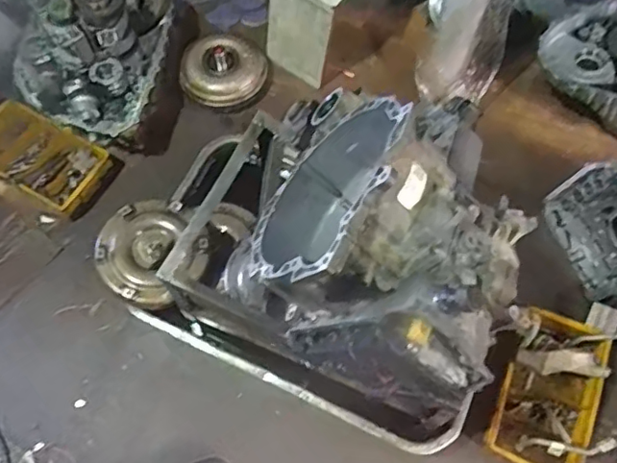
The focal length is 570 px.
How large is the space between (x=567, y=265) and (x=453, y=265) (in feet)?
2.945

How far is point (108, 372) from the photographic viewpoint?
1.374 metres

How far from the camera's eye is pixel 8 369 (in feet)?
4.576

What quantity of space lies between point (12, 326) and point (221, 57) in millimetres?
917

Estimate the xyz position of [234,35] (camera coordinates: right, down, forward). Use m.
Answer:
(-0.226, -0.603, 1.758)

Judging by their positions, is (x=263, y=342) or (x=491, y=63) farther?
(x=491, y=63)

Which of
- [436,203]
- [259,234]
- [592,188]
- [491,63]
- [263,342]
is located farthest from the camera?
[491,63]

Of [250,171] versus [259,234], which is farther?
[250,171]

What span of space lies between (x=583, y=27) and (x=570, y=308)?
2.798 ft

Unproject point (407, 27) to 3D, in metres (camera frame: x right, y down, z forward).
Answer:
(0.321, -0.666, 1.869)

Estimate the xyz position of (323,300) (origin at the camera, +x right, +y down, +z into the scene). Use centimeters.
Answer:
(2.2, 10.3, 85.5)

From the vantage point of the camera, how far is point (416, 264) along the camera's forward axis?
81.3cm

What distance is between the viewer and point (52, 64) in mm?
1534

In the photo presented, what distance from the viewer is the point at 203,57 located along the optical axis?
1.681 m

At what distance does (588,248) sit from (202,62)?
1.191 meters

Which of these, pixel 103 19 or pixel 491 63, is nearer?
pixel 103 19

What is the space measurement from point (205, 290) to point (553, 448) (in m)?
0.824

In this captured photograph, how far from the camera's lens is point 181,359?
1370 millimetres

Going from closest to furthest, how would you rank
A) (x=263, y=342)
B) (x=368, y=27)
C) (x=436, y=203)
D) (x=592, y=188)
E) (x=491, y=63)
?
(x=436, y=203) → (x=263, y=342) → (x=592, y=188) → (x=491, y=63) → (x=368, y=27)

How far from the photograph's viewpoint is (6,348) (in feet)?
4.636

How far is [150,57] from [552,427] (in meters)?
1.410

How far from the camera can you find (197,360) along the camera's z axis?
136.9cm

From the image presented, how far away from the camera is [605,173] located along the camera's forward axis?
1414 millimetres
